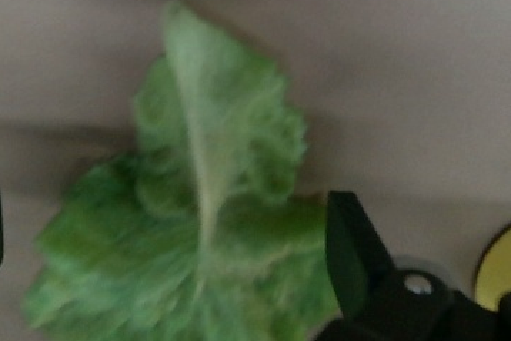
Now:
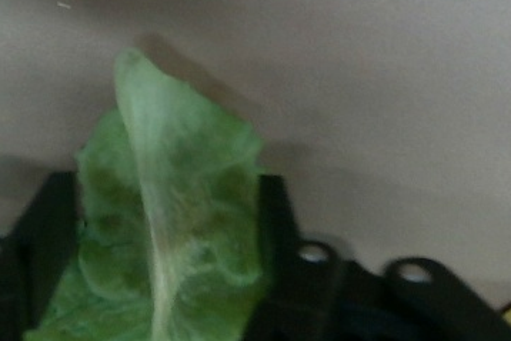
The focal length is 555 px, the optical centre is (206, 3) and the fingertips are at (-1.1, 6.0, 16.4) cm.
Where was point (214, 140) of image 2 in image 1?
[246, 76]
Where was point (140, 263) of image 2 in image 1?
[188, 185]
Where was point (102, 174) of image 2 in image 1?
[152, 114]
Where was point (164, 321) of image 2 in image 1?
[210, 234]
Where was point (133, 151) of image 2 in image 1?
[178, 89]
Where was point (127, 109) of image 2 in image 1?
[172, 52]
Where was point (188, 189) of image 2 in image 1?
[225, 119]
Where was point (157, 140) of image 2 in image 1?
[198, 77]
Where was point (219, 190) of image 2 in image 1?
[251, 120]
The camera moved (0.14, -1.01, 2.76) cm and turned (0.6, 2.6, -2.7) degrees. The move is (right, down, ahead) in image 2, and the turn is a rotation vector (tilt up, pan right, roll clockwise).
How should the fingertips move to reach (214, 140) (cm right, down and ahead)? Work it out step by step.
Same point in image 1: (246, 76)
Lens distortion: small
With the camera's turn undone = (246, 76) rotated by (-0.6, -2.6, 2.7) degrees = (217, 83)
Disparity in y = 83 - 140 = -57 px
Pixels from centre = 83 - 3 = 80 px
Depth = (focal length · move down - pixels from centre · move ahead) / disparity = (555 · (-1.01) - 80 · 2.76) / (-57) = (-560.55 - 220.8) / (-57) = -781.35 / (-57) = 13.7 cm
Right of the camera = (x - centre x) · depth / focal length = (214 - 206) · 13.7 / 555 = 0.2 cm
Down from the camera = (y - centre y) · depth / focal length = (140 - 3) · 13.7 / 555 = 3.4 cm
From the fingertips = (right, down, depth) - fingertips = (0.2, 3.4, 13.7) - (-1.1, 6.0, 16.4) = (1.3, -2.6, -2.7) cm
Would closing now pinch that exact spot? no
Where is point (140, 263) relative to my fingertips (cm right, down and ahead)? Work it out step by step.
Same point in image 1: (188, 185)
Lens distortion: small
With the camera's turn undone = (188, 185) rotated by (-0.6, -2.6, 2.7) degrees = (154, 190)
Disparity in y = 190 - 263 = -73 px
Pixels from centre = 190 - 3 = 187 px
Depth = (focal length · move down - pixels from centre · move ahead) / disparity = (555 · (-1.01) - 187 · 2.76) / (-73) = (-560.55 - 516.12) / (-73) = -1076.67 / (-73) = 14.7 cm
Right of the camera = (x - centre x) · depth / focal length = (140 - 206) · 14.7 / 555 = -1.7 cm
Down from the camera = (y - centre y) · depth / focal length = (263 - 3) · 14.7 / 555 = 6.9 cm
From the fingertips = (right, down, depth) - fingertips = (-1.7, 6.9, 14.7) - (-1.1, 6.0, 16.4) = (-0.6, 0.9, -1.7) cm
Would closing now pinch that exact spot? yes
